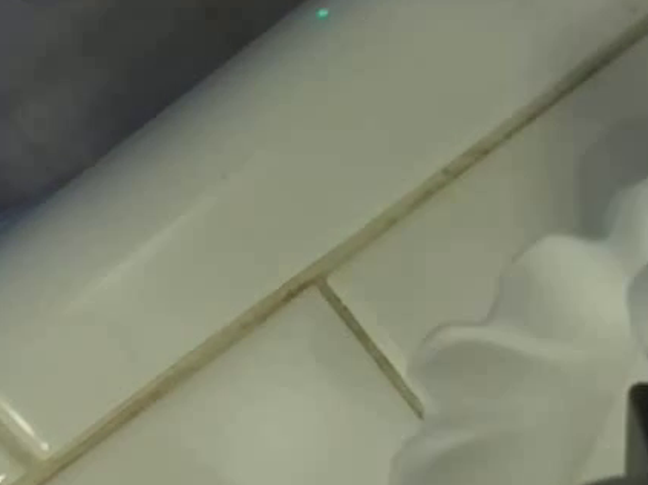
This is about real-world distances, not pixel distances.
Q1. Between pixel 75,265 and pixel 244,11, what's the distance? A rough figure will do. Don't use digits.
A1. nine hundred ninety millimetres

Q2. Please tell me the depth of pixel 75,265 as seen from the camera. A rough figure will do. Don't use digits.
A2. two hundred thirty-two millimetres

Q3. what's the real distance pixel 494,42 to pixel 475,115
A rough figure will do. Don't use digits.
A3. fourteen millimetres

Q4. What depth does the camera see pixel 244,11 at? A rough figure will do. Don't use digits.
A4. one thousand one hundred ninety-two millimetres

